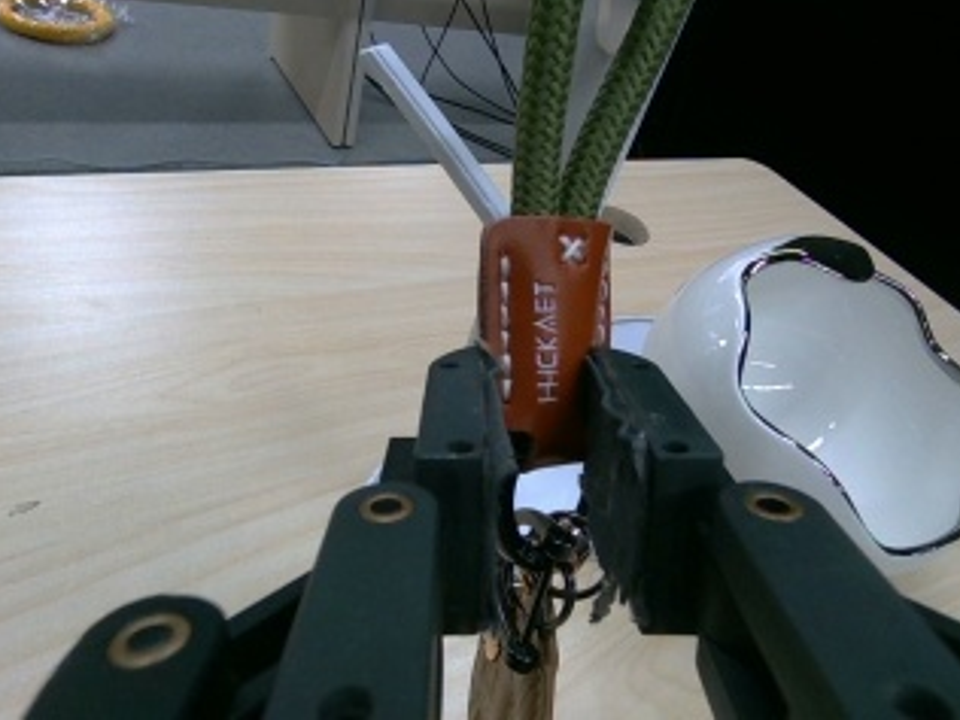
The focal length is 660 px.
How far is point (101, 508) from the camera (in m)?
0.223
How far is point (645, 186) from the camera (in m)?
0.530
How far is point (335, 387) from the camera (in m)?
0.291
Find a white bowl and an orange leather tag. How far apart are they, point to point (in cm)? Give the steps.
White bowl: pixel (833, 399), depth ≈ 30.7 cm
Orange leather tag: pixel (545, 256), depth ≈ 10.5 cm
Gap in the image plane ≈ 15.7 cm
Depth gap = 30.7 - 10.5 = 20.2 cm
Distance = sqrt(gap in the image plane^2 + depth gap^2) = sqrt(15.7^2 + 20.2^2) = 25.6 cm
